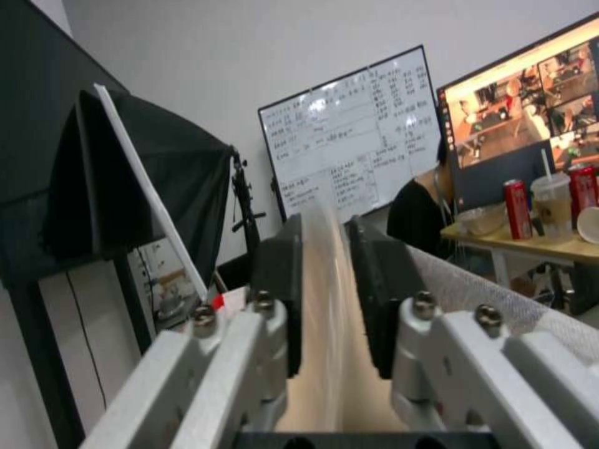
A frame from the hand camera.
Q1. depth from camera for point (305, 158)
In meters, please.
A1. 2.399

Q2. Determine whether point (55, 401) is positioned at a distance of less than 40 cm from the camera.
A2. Nope

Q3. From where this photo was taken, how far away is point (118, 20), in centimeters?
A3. 234.8

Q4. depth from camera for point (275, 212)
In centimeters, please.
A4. 249.5

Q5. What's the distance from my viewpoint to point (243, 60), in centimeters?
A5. 243.6

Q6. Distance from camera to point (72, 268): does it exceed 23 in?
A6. Yep

